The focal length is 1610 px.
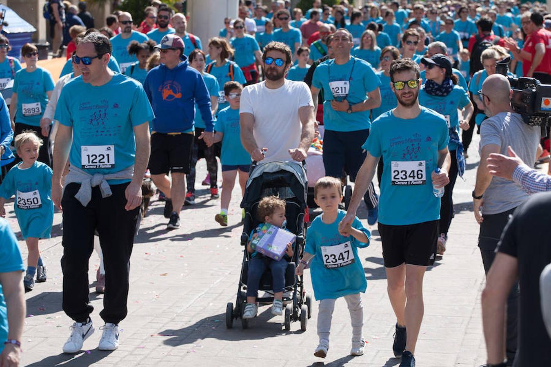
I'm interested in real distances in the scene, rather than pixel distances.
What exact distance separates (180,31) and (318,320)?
14.6 metres

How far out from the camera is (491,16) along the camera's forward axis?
4166 cm

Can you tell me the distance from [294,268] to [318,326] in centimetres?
121

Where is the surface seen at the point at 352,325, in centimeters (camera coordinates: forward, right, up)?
(1072, 51, -95)

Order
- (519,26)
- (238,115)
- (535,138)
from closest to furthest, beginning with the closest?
(535,138), (238,115), (519,26)

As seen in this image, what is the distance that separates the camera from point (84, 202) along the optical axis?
407 inches

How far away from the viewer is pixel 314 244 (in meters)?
10.6

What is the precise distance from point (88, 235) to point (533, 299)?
5552 millimetres

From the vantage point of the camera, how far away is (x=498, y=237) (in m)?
9.70

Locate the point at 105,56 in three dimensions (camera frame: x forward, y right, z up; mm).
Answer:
(10460, -1102, 826)

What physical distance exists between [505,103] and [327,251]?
1605 mm

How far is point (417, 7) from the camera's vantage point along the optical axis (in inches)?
1414

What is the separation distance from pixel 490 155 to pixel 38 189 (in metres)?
6.74

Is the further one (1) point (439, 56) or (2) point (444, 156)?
(1) point (439, 56)

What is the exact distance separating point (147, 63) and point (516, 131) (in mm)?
10696

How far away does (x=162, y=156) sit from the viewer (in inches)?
677

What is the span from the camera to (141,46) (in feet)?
67.7

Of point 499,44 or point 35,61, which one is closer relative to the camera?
point 35,61

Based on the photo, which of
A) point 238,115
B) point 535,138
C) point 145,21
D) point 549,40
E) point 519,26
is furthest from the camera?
point 519,26

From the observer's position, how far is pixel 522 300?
550cm

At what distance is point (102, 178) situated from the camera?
411 inches

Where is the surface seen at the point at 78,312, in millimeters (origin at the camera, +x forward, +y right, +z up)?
(10676, -1306, -860)

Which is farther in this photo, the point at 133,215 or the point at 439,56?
the point at 439,56
